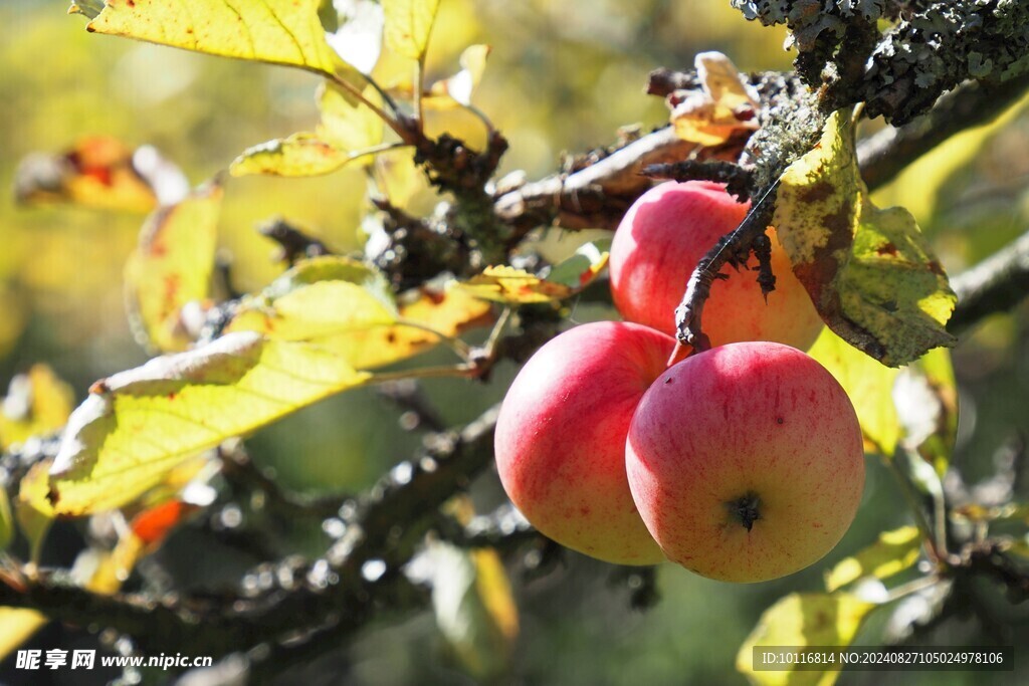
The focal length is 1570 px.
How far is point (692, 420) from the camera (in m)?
0.357
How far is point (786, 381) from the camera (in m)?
0.362
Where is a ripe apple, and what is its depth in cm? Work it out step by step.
Position in the image: (745, 461)
Edges: (741, 581), (752, 344)
Span in pixels = sqrt((752 - 741)^2 + (581 - 344)^2) = 237 px
True span: about 5.5 cm
Depth = focal length * true span / span in pixels = 1570 * 5.5 / 237 = 36.4 cm
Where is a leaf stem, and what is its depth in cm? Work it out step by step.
Position in the image: (373, 107)
Edges: (327, 72), (414, 141)
Span in pixels = sqrt((414 - 327)^2 + (141 - 72)^2) = 111 px
True span: about 3.2 cm
Depth = focal length * true span / span in pixels = 1570 * 3.2 / 111 = 45.3 cm
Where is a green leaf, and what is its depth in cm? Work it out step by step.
Position in the image: (183, 413)
Edges: (50, 474), (326, 351)
Span in pixels = sqrt((326 - 50)^2 + (474 - 351)^2) = 302 px
True span: about 8.3 cm
Depth = focal length * true span / span in pixels = 1570 * 8.3 / 302 = 43.1 cm
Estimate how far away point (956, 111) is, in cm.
51.2
